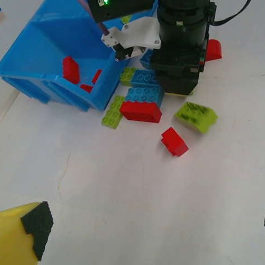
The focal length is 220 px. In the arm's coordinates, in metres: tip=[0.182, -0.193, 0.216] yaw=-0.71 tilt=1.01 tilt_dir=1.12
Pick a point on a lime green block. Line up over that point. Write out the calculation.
Lime green block: at (196, 116)
Spot straight below the gripper: (222, 238)
Error right in the image ≈ -0.007 m
Error up in the image ≈ 0.151 m
Image right, in the arm's axes = (cos(yaw), sin(yaw)) = (cos(-0.71), sin(-0.71)) = (0.758, -0.652)
Image up, in the arm's axes = (-sin(yaw), cos(yaw)) = (0.652, 0.758)
Move = error right × image right + error up × image up = -0.007 × (0.758, -0.652) + 0.151 × (0.652, 0.758) = (0.093, 0.119) m
Goal = tip + move = (0.182, -0.193) + (0.093, 0.119) = (0.275, -0.074) m
Distance to move = √(0.093² + 0.119²) = 0.151 m
Lined up already (within 0.02 m)? 0.151 ≥ 0.02, so no
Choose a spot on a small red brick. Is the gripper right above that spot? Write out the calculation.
Small red brick: at (174, 142)
Spot straight below the gripper: (222, 238)
Error right in the image ≈ -0.041 m
Error up in the image ≈ 0.122 m
Image right, in the arm's axes = (cos(yaw), sin(yaw)) = (cos(-0.71), sin(-0.71)) = (0.758, -0.652)
Image up, in the arm's axes = (-sin(yaw), cos(yaw)) = (0.652, 0.758)
Move = error right × image right + error up × image up = -0.041 × (0.758, -0.652) + 0.122 × (0.652, 0.758) = (0.048, 0.119) m
Goal = tip + move = (0.182, -0.193) + (0.048, 0.119) = (0.230, -0.074) m
Distance to move = √(0.048² + 0.119²) = 0.128 m
Lined up (within 0.02 m)? 0.128 ≥ 0.02, so no
